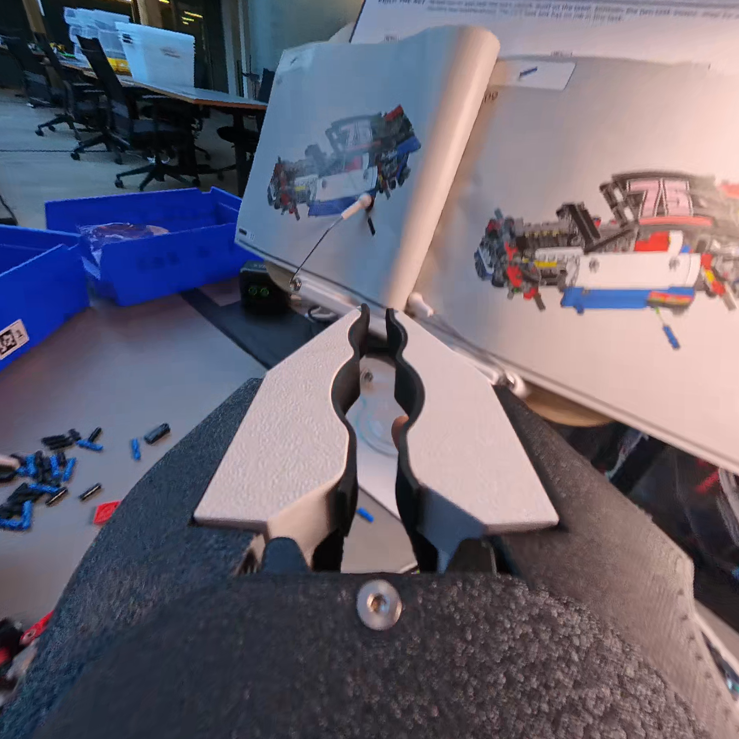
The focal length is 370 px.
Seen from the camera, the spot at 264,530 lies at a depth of 0.065 m.
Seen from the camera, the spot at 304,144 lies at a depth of 0.315 m.
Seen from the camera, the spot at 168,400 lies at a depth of 0.421 m.
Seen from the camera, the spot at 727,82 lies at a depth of 0.180 m.
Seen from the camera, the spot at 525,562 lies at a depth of 0.059 m.
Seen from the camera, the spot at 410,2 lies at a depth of 0.267 m.
